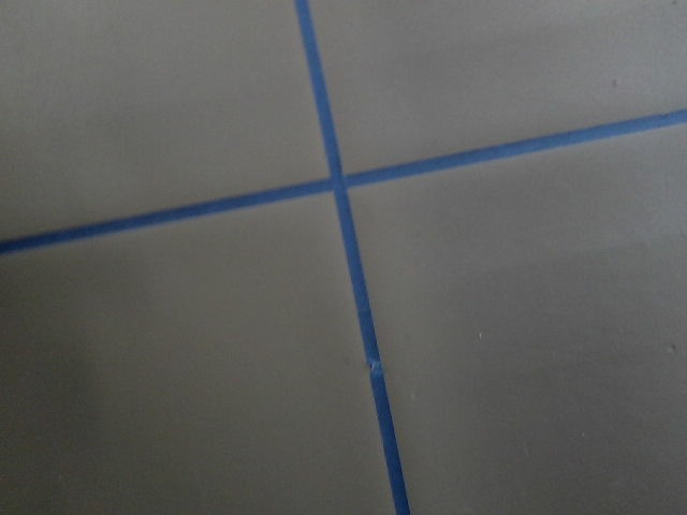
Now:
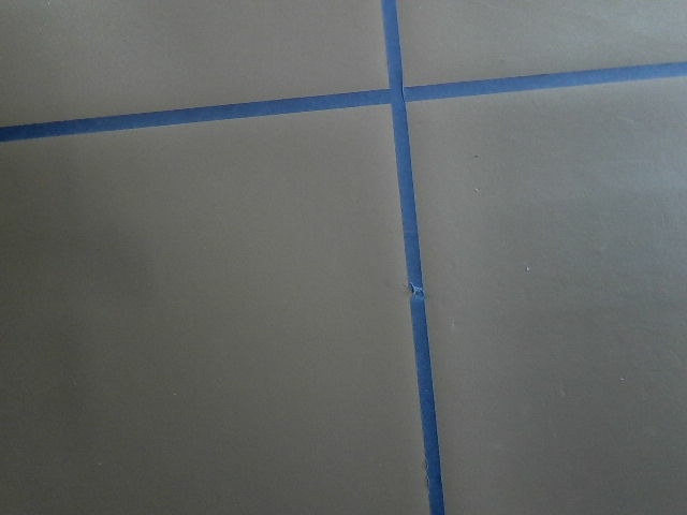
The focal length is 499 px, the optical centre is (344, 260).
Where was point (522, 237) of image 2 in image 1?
[471, 306]
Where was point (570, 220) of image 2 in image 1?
[516, 285]
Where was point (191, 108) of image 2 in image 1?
[149, 214]
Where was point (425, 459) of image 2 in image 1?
out of view
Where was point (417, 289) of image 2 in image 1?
[375, 364]
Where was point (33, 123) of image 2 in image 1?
[8, 242]
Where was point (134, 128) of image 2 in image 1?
[99, 237]
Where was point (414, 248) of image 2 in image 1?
[369, 325]
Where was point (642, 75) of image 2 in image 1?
[572, 140]
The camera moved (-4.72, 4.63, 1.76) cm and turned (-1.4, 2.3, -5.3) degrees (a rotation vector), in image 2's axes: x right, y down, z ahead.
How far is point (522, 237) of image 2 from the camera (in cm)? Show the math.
Match in image 1: (471, 306)
Lens distortion: small
Without the rotation = (471, 306) rotated by (1.4, -2.3, 5.3) degrees = (445, 304)
Shift in x = 445 − 522 = -77 px
Pixels from centre = 445 − 344 = 101 px
Depth = (focal length × move right − pixels from centre × move ahead) / shift = (499 × (-4.72) − 101 × 1.76) / (-77) = (-2355.28 − 177.76) / (-77) = -2533.04 / (-77) = 32.9 cm
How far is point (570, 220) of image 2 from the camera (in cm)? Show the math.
Match in image 1: (516, 285)
Lens distortion: small
Without the rotation = (516, 285) rotated by (1.4, -2.3, 5.3) degrees = (491, 287)
Shift in x = 491 − 570 = -79 px
Pixels from centre = 491 − 344 = 147 px
Depth = (focal length × move right − pixels from centre × move ahead) / shift = (499 × (-4.72) − 147 × 1.76) / (-79) = (-2355.28 − 258.72) / (-79) = -2614 / (-79) = 33.1 cm
